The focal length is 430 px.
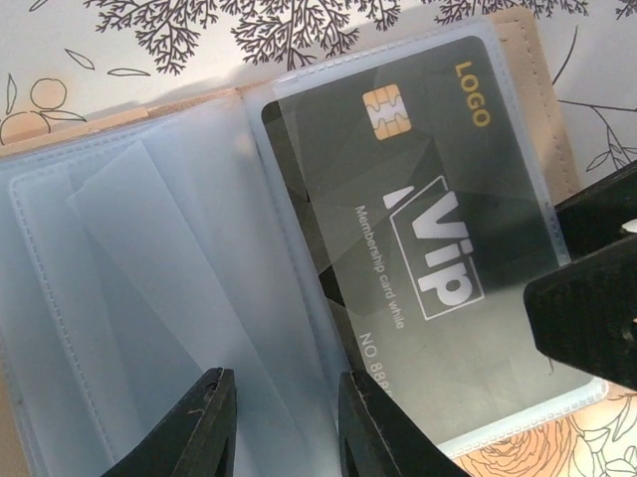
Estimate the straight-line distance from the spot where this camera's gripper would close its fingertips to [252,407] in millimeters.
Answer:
9

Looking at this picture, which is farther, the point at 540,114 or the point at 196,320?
the point at 540,114

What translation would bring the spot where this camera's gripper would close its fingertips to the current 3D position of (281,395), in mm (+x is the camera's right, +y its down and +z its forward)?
(-2, 1, 1)

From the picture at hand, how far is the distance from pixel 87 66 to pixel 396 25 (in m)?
0.080

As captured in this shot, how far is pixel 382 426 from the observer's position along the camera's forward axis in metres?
0.067

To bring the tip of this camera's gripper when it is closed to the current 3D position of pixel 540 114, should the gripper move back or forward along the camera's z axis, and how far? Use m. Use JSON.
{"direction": "forward", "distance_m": 0.028}

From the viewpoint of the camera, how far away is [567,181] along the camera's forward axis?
0.124 m

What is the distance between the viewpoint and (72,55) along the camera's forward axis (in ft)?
0.326

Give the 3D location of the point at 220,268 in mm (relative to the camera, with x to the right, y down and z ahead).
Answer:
(-22, 7, 95)

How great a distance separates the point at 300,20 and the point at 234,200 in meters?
0.053

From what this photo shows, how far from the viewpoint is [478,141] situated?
10.3cm

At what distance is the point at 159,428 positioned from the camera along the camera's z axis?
0.208ft

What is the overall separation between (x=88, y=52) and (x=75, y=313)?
0.063m

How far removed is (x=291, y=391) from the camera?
0.096m

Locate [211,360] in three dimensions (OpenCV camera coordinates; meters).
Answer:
(-0.024, 0.027, 0.094)

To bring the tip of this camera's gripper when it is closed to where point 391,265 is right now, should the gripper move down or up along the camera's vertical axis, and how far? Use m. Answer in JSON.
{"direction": "up", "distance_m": 0.028}

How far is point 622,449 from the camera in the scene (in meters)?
0.124

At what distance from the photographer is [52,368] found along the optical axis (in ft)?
0.292

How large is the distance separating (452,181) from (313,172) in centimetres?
3.2

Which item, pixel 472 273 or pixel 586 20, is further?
pixel 586 20

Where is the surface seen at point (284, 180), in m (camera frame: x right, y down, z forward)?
(-0.008, -0.013, 0.095)

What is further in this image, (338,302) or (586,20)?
(586,20)

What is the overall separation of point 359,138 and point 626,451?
0.112 m

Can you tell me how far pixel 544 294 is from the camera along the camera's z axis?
81 millimetres
